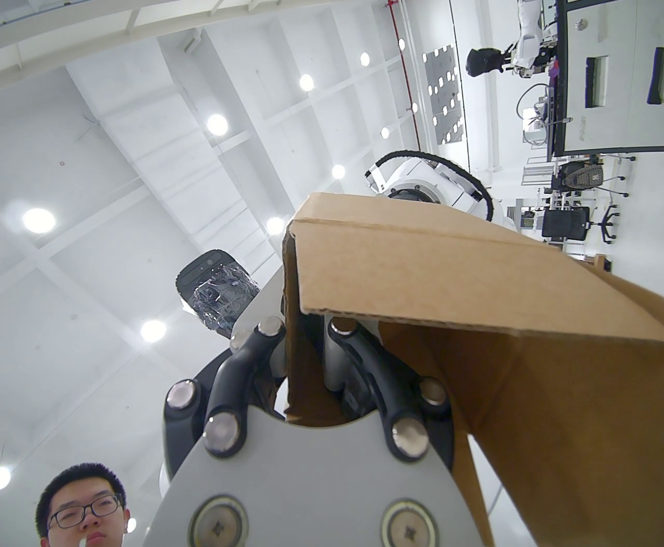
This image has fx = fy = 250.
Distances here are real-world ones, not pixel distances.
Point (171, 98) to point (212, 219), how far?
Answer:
1.4 meters
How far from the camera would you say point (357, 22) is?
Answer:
4.6 meters
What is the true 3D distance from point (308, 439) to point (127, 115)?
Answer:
3.5 meters
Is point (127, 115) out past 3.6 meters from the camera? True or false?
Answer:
false
